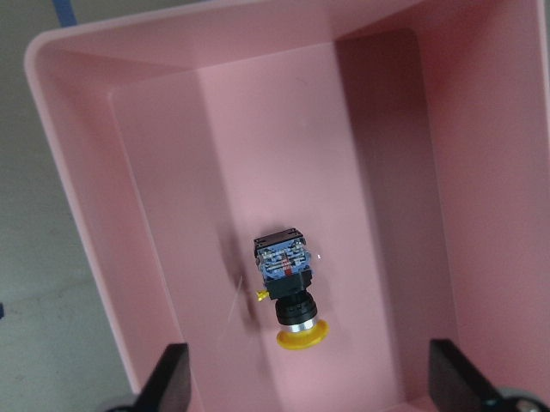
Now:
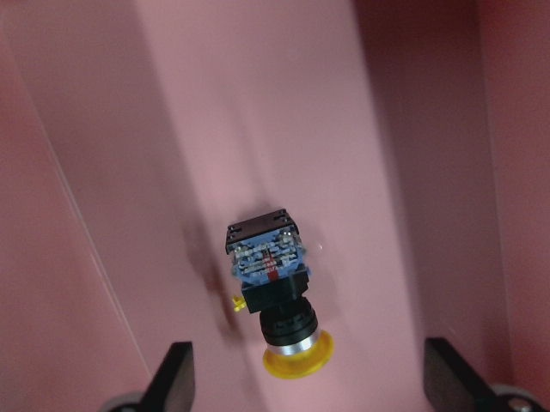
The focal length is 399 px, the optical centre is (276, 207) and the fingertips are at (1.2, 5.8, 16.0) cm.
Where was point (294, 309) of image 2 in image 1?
[301, 298]
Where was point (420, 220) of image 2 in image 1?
[390, 239]
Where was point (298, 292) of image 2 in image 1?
[305, 285]
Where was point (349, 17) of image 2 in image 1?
[341, 100]
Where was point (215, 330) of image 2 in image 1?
[239, 320]
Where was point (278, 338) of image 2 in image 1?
[289, 319]
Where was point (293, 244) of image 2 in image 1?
[303, 250]
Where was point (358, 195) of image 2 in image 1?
[347, 219]
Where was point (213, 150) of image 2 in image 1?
[246, 186]
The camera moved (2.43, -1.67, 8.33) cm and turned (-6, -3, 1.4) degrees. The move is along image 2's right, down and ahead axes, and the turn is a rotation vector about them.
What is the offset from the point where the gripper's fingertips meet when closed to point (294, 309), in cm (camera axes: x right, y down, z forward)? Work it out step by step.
Match in image 1: (301, 298)
Lens distortion: small
With the camera's turn undone = (301, 298) rotated by (6, 3, -1.4) degrees = (323, 254)
Disparity in y = 254 - 309 = -55 px
Pixels from centre = 254 - 207 = 47 px
Depth = (focal length * move down - pixels from centre * move ahead) / disparity = (399 * (-1.67) - 47 * 8.33) / (-55) = (-666.33 - 391.51) / (-55) = -1057.84 / (-55) = 19.2 cm
Right of the camera = (x - centre x) * depth / focal length = (294 - 276) * 19.2 / 399 = 0.9 cm
Down from the camera = (y - centre y) * depth / focal length = (309 - 207) * 19.2 / 399 = 4.9 cm
From the fingertips = (right, down, depth) - fingertips = (0.9, 4.9, 19.2) - (1.2, 5.8, 16.0) = (-0.3, -0.9, 3.2) cm
Between the fingers? no
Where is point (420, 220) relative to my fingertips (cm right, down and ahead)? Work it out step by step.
Match in image 1: (390, 239)
Lens distortion: small
With the camera's turn undone = (390, 239) rotated by (6, 3, -1.4) degrees = (413, 194)
Disparity in y = 194 - 220 = -26 px
Pixels from centre = 194 - 207 = -13 px
Depth = (focal length * move down - pixels from centre * move ahead) / disparity = (399 * (-1.67) - (-13) * 8.33) / (-26) = (-666.33 - (-108.29)) / (-26) = -558.04 / (-26) = 21.5 cm
Right of the camera = (x - centre x) * depth / focal length = (420 - 276) * 21.5 / 399 = 7.8 cm
Down from the camera = (y - centre y) * depth / focal length = (220 - 207) * 21.5 / 399 = 0.7 cm
From the fingertips = (right, down, depth) - fingertips = (7.8, 0.7, 21.5) - (1.2, 5.8, 16.0) = (6.6, -5.1, 5.5) cm
Between the fingers? no
